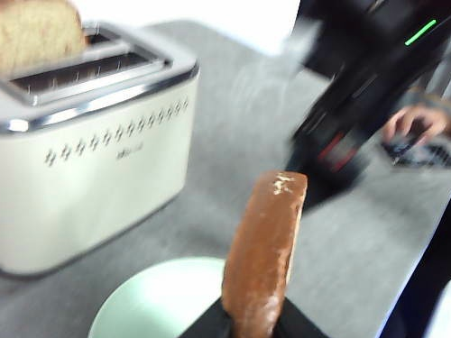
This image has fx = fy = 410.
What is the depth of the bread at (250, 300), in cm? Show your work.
Real size ≈ 1.6 cm
Opposite edges: (221, 296), (282, 305)
Apparent size = sqrt((282 - 221)^2 + (305 - 296)^2) = 62 px
Depth = focal length * real size / apparent size = 410 * 1.6 / 62 = 10.6 cm
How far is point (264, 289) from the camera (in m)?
0.102
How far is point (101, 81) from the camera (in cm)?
36.2
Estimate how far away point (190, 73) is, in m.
0.419
